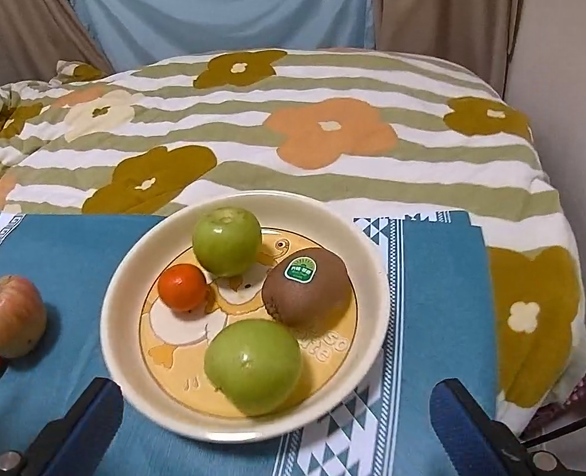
1. I want to know how far pixel [296, 138] is from the camera. Reply in plain English.
That's 756 millimeters.
2. Is it more than 500 millimeters from the camera to pixel [90, 232]?
No.
3. Answer this for the image: pixel [476, 59] closer to the camera than pixel [264, 171]?
No.
4. how far past pixel [551, 241] is pixel [520, 205], depth-wise
Reply in plain English.
77 millimeters, approximately.
5. How much is the distance from pixel [421, 387] to pixel [520, 205]? Reply in plain English.
Roughly 496 millimeters in a straight line.
